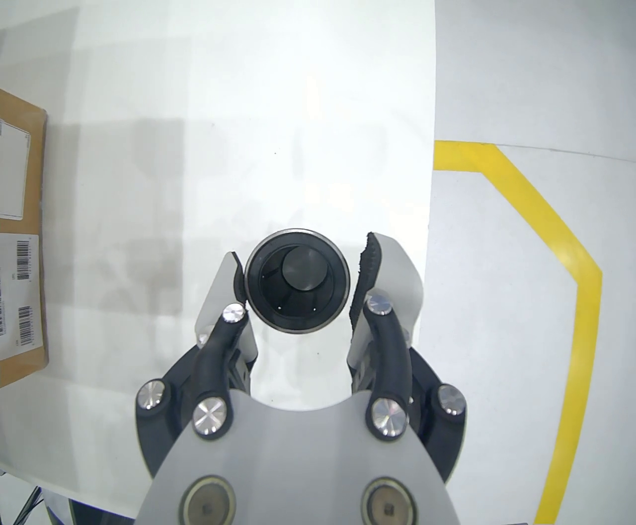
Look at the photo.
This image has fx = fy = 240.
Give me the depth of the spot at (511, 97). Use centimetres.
67.6 centimetres
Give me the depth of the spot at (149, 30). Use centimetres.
17.9 centimetres
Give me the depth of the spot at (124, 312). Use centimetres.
19.2 centimetres
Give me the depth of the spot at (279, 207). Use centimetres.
17.7 centimetres
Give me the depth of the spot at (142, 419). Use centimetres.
6.5 centimetres
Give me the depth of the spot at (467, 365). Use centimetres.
72.3 centimetres
